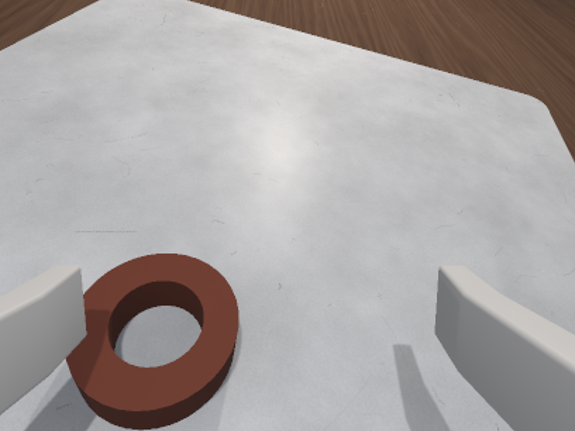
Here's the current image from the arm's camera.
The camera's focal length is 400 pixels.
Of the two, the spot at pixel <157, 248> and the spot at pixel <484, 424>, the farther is the spot at pixel <157, 248>.
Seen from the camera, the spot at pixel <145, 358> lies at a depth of 16cm.
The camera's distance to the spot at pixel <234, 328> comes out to 15cm.
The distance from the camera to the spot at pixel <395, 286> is 20cm.
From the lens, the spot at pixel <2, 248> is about 18cm away.
